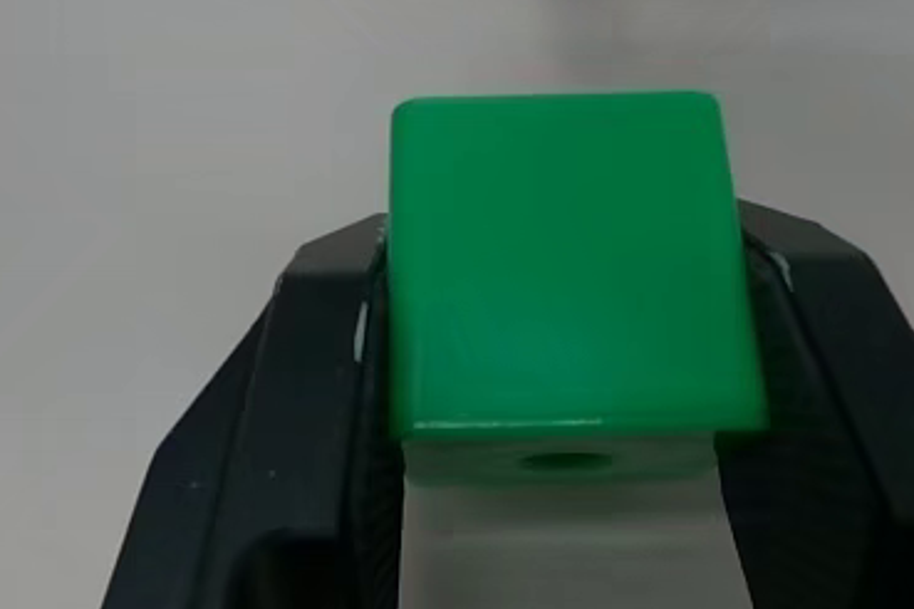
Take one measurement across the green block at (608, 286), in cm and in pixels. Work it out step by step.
Physical span ≈ 2.8 cm
Edge pixels: (390, 294), (747, 282)
Apparent span = √((747 - 390)² + (294 - 282)²) = 357 px
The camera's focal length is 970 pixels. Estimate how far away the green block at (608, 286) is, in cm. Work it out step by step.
Depth = focal length × physical span / apparent span = 970 × 2.8 / 357 = 7.6 cm
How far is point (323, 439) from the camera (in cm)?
6.3
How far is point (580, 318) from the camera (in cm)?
7.5
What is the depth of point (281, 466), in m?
0.062
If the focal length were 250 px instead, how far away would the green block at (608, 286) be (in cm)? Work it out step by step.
Depth = focal length × physical span / apparent span = 250 × 2.8 / 357 = 2.0 cm
